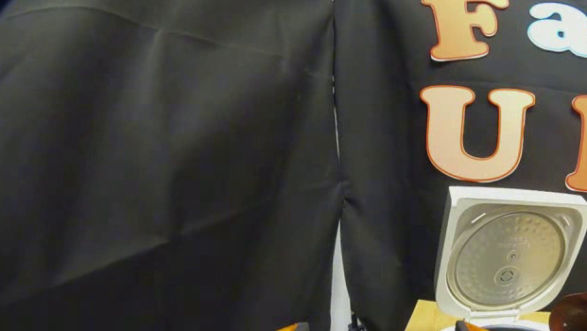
Relative to the camera, the spot at (378, 225) sits at a depth of 98 cm.
Relative to the camera, the spot at (402, 6) sits at a depth of 89 cm.
Relative to the camera, the spot at (208, 246) sits at a depth of 56 cm.
Relative to the camera, the spot at (526, 330) sits at a depth of 30 cm.
Relative to the camera, the spot at (135, 297) sits at a depth of 40 cm.
Relative to the camera, the spot at (519, 289) sits at a depth of 34 cm.
The camera depth at the spot at (511, 192) is 34 cm.
The spot at (402, 6) lies at a distance from the spot at (519, 289) of about 104 cm.
